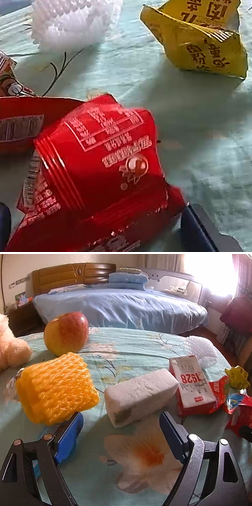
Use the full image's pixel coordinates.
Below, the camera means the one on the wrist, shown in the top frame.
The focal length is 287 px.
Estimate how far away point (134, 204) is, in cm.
10.0
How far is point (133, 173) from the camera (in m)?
0.101
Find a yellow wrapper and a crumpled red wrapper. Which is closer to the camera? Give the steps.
Yellow wrapper: at (204, 36), depth: about 13.0 cm
Crumpled red wrapper: at (97, 184), depth: about 9.8 cm
Comparison: 9.8 < 13.0
Closer to the camera: crumpled red wrapper
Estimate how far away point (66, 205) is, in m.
0.097
